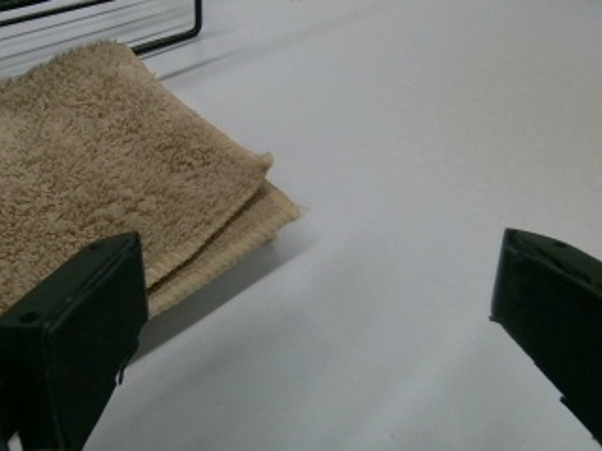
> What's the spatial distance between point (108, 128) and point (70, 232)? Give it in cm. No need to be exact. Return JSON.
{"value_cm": 5}
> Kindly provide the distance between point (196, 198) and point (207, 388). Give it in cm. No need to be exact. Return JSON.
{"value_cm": 7}
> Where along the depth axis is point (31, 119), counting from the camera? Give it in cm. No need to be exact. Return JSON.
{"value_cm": 16}
